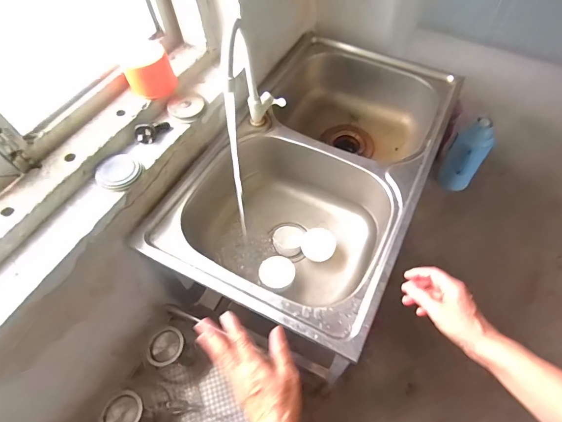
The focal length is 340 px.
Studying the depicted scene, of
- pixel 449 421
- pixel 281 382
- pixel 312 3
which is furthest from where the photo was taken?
pixel 449 421

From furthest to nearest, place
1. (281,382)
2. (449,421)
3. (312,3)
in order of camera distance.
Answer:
(449,421) → (312,3) → (281,382)

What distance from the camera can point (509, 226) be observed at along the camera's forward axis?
5.152 feet

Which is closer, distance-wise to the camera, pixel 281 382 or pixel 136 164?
pixel 281 382

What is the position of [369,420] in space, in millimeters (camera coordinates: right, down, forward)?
(337, 788, 1273)

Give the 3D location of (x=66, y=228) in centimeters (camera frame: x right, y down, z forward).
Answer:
(-36.2, 3.0, 62.0)

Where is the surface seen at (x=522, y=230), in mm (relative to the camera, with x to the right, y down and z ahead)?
(1153, 92, 1552)

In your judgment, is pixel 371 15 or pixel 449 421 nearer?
pixel 371 15

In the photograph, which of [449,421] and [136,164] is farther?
[449,421]

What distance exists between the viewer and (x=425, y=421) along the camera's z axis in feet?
3.956

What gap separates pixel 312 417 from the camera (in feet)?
4.294

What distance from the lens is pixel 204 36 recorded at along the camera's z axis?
793mm

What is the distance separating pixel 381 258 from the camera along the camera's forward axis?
649 mm

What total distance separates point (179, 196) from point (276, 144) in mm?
265

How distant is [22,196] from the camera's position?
2.028ft

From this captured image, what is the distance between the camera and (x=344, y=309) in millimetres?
604

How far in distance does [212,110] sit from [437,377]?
1.173 m

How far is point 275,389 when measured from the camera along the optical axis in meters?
0.404

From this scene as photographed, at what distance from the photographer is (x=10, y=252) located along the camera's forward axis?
0.587 metres

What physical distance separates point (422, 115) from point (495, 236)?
0.961 m

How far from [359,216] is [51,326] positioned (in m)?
0.651

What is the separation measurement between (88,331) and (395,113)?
0.948 m

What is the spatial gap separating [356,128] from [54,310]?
880mm
